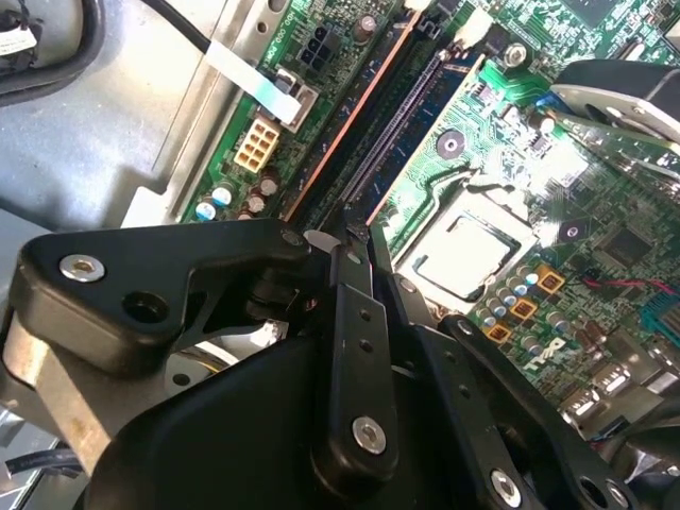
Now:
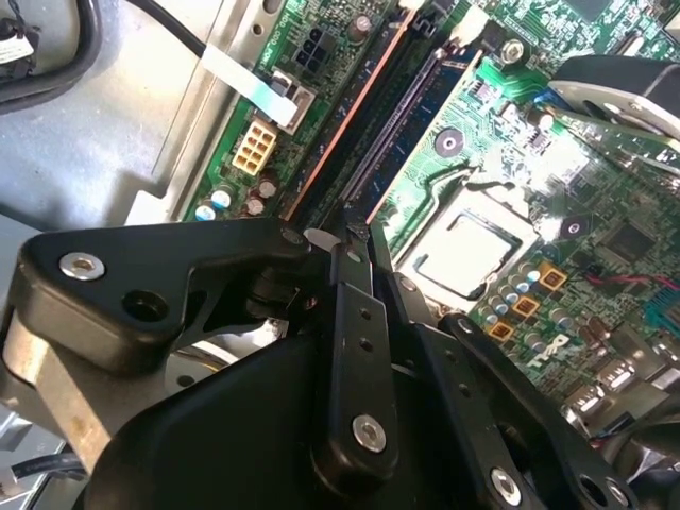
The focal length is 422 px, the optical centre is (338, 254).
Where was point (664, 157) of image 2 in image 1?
[665, 161]
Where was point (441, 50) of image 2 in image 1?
[445, 52]
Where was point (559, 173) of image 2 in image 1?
[558, 177]
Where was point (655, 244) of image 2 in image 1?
[651, 249]
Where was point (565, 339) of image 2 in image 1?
[562, 342]
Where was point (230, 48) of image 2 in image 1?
[234, 45]
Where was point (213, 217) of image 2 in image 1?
[213, 214]
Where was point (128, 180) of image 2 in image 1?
[128, 175]
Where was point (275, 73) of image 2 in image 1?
[279, 71]
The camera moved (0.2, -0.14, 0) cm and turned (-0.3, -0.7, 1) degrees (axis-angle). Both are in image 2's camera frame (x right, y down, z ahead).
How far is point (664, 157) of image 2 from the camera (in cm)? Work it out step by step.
Same point in image 1: (665, 161)
Lens distortion: small
With the camera's turn undone = (665, 161) rotated by (0.3, 0.7, -1) degrees = (672, 152)
Parallax in x = 672 − 664 = 8 px, too small to triangulate
Depth ≈ 11.6 cm
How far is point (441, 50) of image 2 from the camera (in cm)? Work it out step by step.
Same point in image 1: (445, 52)
Lens distortion: small
With the camera's turn undone = (445, 52) rotated by (0.3, 0.7, -1) degrees = (447, 47)
Parallax in x = 447 − 441 = 6 px, too small to triangulate
Depth ≈ 14.8 cm
